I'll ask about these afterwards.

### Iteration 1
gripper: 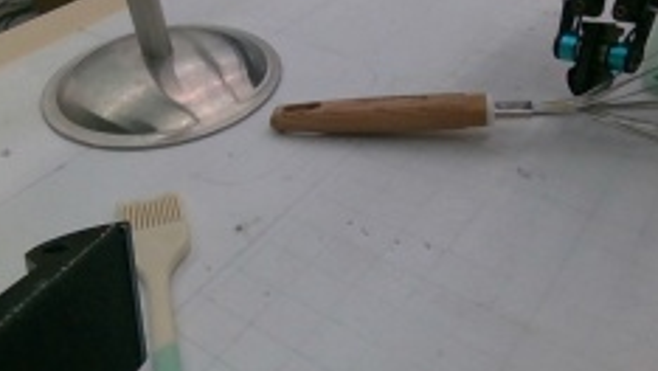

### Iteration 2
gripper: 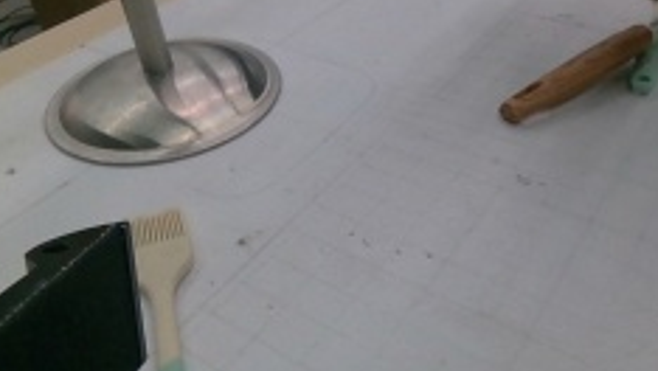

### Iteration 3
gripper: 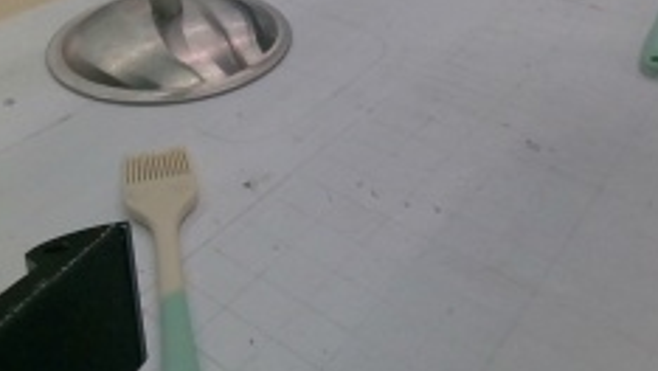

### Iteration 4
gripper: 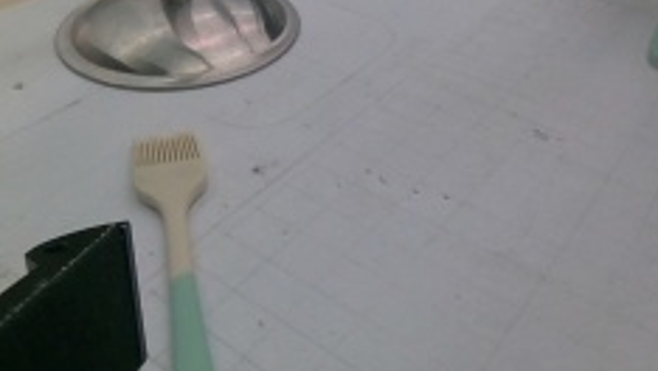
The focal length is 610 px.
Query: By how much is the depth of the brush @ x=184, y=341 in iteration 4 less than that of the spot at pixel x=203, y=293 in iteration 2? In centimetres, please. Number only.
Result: 5.8
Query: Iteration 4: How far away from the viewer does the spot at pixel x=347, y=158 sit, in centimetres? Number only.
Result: 29.9
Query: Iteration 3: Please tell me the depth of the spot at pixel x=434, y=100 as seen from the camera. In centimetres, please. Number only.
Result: 34.8
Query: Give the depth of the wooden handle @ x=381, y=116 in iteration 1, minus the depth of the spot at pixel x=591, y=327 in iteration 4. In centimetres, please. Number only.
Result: 10.8
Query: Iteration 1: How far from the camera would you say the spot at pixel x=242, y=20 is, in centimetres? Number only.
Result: 46.9
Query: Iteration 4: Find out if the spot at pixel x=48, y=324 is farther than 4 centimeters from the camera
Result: Yes
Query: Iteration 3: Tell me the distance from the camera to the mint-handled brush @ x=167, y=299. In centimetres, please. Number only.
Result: 23.4
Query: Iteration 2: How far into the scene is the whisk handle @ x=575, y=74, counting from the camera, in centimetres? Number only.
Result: 35.7
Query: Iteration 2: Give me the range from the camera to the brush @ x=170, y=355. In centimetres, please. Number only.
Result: 24.3
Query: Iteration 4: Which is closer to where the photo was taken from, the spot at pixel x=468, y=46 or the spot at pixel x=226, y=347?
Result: spot at pixel x=226, y=347
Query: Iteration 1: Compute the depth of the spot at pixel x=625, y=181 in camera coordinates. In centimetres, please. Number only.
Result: 30.3
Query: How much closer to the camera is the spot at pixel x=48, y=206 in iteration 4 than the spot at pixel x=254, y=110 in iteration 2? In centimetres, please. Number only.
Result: 10.5
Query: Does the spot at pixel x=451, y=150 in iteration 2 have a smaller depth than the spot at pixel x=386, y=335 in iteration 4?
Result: No
